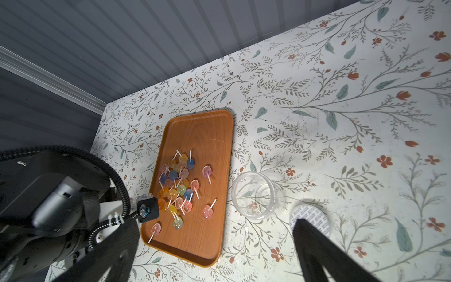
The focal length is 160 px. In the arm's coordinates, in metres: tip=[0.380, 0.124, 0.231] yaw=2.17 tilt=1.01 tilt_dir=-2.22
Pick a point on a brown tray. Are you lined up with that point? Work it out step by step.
Brown tray: pixel (205, 129)
Where the gripper would land if lowered vertically: (276, 226)
Gap right in the image ~ -0.140 m
Gap up in the image ~ 0.201 m
Image right, in the arm's axes = (cos(yaw), sin(yaw)) = (cos(2.17), sin(2.17)) = (-0.564, 0.826)
Image up, in the arm's axes = (-sin(yaw), cos(yaw)) = (-0.826, -0.564)
Move = gap right * image right + gap up * image up = -0.140 * (-0.564, 0.826) + 0.201 * (-0.826, -0.564) = (-0.087, -0.229) m
Goal = tip + move = (0.380, 0.124) + (-0.087, -0.229) = (0.293, -0.105) m
Distance to move = sqrt((-0.087)**2 + (-0.229)**2) = 0.245 m
Lined up (within 0.02 m)? 0.245 >= 0.02, so no
